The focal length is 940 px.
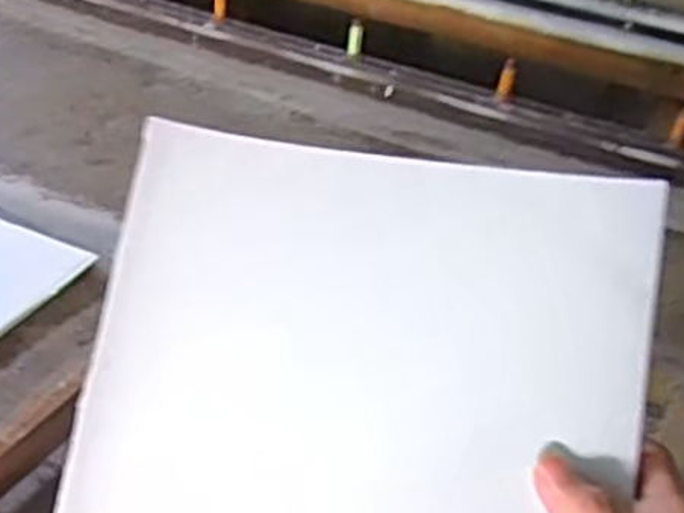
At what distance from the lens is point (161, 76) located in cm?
117.7

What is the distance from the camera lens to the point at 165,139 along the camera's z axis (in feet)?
1.258

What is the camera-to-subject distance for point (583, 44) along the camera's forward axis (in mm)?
1430

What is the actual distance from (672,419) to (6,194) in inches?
24.93

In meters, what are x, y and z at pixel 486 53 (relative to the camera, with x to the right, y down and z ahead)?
(0.203, -0.290, 1.503)

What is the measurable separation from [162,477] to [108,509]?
2.4 centimetres

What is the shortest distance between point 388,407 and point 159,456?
0.089 meters

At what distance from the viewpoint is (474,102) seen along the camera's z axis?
3.669ft

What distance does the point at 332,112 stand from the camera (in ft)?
3.705

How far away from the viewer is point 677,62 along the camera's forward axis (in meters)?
1.379

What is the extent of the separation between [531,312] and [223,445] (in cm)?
12.6

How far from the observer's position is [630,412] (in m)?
0.353

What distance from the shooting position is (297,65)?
119.7 centimetres

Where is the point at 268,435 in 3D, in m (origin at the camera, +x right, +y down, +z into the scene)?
(-0.028, 0.069, 0.356)

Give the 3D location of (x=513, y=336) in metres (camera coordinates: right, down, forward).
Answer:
(0.063, 0.031, 0.367)

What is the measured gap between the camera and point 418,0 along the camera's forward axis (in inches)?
58.88
